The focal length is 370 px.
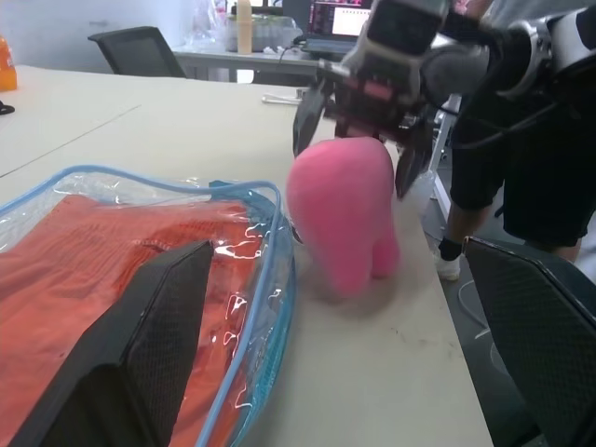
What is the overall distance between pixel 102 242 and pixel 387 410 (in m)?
0.188

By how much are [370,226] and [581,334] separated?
161 millimetres

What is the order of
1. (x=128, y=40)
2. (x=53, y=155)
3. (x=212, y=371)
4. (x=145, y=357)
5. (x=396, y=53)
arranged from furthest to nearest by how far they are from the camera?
(x=128, y=40)
(x=53, y=155)
(x=396, y=53)
(x=212, y=371)
(x=145, y=357)

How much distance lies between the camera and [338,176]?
0.203 metres

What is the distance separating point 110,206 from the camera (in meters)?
0.260

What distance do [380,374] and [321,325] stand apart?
0.140 ft

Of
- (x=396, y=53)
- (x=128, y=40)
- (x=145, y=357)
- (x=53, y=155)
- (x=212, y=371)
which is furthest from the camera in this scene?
(x=128, y=40)

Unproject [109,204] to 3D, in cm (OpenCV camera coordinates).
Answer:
(-13.5, -1.5, 26.2)

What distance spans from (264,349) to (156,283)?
11.3 centimetres

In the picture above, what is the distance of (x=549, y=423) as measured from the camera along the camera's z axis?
0.220 feet

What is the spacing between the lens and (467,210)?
105.6 cm

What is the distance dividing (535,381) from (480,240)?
3.5 cm

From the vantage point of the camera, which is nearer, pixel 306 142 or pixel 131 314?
pixel 131 314

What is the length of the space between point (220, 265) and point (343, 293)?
8.1 cm

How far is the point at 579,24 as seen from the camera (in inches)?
12.26

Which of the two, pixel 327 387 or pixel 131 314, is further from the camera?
pixel 327 387

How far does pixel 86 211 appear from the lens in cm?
25.1

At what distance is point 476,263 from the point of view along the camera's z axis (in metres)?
0.095

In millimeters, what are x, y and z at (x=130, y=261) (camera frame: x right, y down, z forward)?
(-96, 21, 211)

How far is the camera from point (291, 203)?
21.5cm

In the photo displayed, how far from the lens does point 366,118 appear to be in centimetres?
27.9

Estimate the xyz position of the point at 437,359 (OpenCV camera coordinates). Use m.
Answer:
(0.078, 0.075, 0.204)

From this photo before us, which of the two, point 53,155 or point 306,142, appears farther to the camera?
point 53,155
